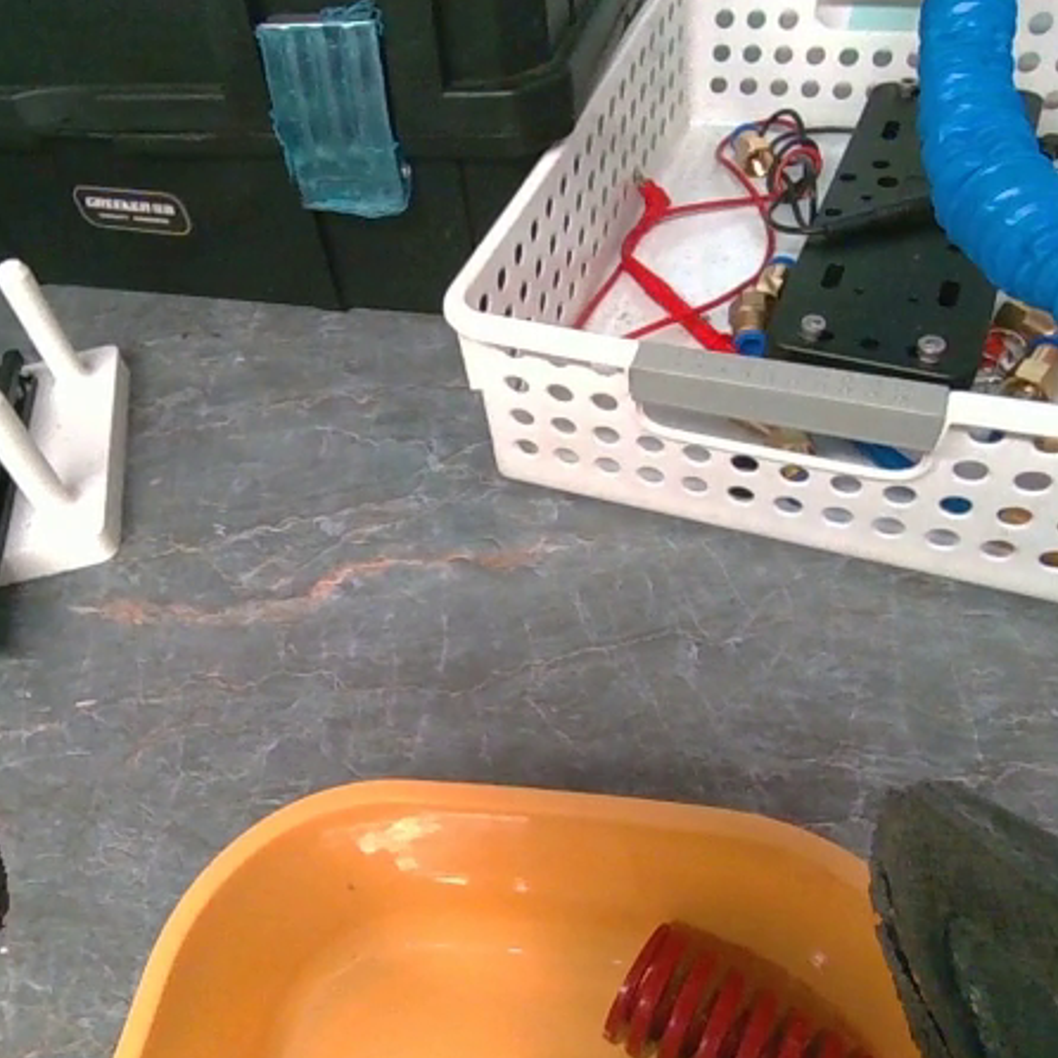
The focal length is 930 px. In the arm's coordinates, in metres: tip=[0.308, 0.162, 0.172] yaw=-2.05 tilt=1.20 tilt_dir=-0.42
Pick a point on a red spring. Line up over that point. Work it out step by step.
Red spring: pixel (729, 1033)
Where the gripper would land: below the image
Gap right in the image ≈ 0.048 m
Gap up in the image ≈ 0.010 m
Image right, in the arm's axes = (cos(yaw), sin(yaw)) = (cos(-2.05), sin(-2.05)) = (-0.461, -0.887)
Image up, in the arm's axes = (-sin(yaw), cos(yaw)) = (0.887, -0.461)
Move = gap right × image right + gap up × image up = 0.048 × (-0.461, -0.887) + 0.010 × (0.887, -0.461) = (-0.013, -0.047) m
New position = tip + move = (0.308, 0.162) + (-0.013, -0.047) = (0.295, 0.115) m
Distance to move = √((-0.013)² + (-0.047)²) = 0.049 m
Lined up before the move (within 0.02 m)? 0.049 ≥ 0.02, so no
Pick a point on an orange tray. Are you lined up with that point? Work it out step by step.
Orange tray: pixel (338, 833)
Where the gripper would land: below the image
Gap right in the image ≈ -0.033 m
Gap up in the image ≈ 0.046 m
Image right, in the arm's axes = (cos(yaw), sin(yaw)) = (cos(-2.05), sin(-2.05)) = (-0.461, -0.887)
Image up, in the arm's axes = (-sin(yaw), cos(yaw)) = (0.887, -0.461)
Move = gap right × image right + gap up × image up = -0.033 × (-0.461, -0.887) + 0.046 × (0.887, -0.461) = (0.056, 0.008) m
New position = tip + move = (0.308, 0.162) + (0.056, 0.008) = (0.364, 0.170) m
Distance to move = √(0.056² + 0.008²) = 0.057 m
Lined up (within 0.02 m)? 0.057 ≥ 0.02, so no
